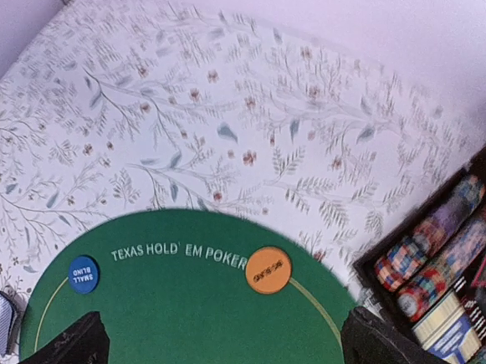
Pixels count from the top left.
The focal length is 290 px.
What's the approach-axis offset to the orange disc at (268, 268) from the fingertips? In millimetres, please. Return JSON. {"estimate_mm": 165}
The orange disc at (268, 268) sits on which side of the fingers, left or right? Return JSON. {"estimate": "right"}
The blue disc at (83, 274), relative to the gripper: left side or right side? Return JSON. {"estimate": "left"}
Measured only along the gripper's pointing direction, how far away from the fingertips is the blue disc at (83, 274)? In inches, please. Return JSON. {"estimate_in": 7.1}
